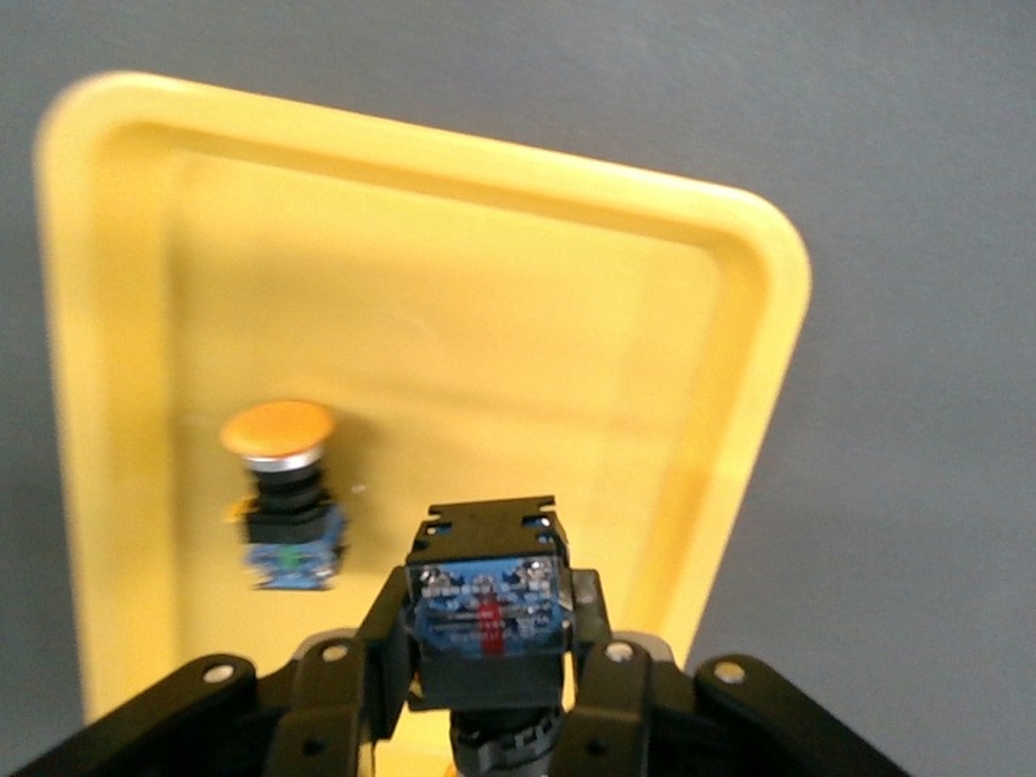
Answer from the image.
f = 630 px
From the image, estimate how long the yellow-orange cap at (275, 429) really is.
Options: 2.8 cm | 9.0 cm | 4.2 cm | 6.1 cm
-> 4.2 cm
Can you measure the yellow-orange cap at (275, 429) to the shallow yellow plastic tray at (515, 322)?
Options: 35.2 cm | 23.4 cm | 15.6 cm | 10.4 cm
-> 10.4 cm
